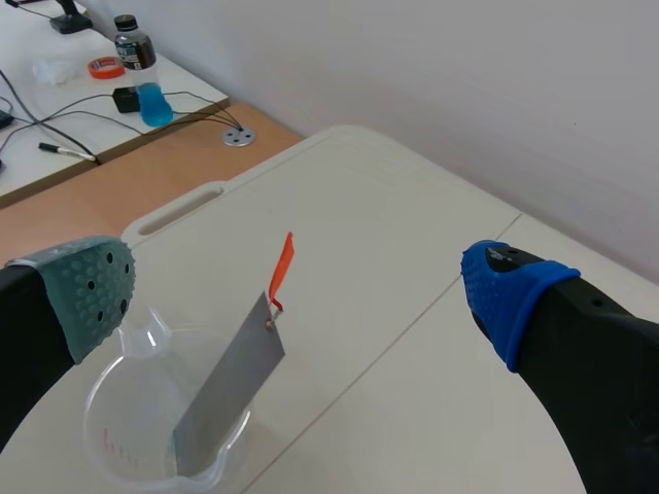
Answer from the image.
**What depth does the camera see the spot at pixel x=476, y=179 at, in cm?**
63.8 centimetres

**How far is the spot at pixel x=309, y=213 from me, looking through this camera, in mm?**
444 millimetres

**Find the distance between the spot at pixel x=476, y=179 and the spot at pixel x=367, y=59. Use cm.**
26.5 centimetres

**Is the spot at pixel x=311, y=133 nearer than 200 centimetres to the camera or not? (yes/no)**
yes

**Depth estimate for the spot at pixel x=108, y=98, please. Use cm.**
97.7 centimetres

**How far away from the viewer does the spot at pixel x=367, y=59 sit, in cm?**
65.9 centimetres

